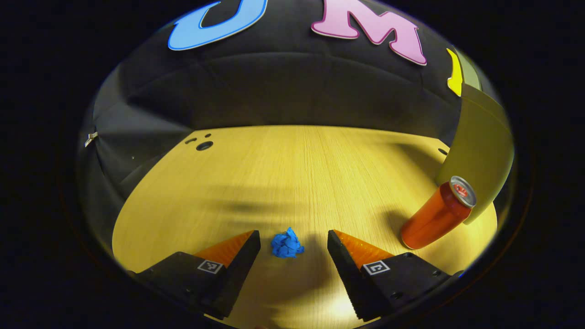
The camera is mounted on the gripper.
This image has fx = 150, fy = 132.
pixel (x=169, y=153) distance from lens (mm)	350
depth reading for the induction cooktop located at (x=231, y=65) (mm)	Can't see any induction cooktop.
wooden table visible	Y.
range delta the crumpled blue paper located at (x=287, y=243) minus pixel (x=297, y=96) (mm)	-202
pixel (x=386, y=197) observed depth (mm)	223
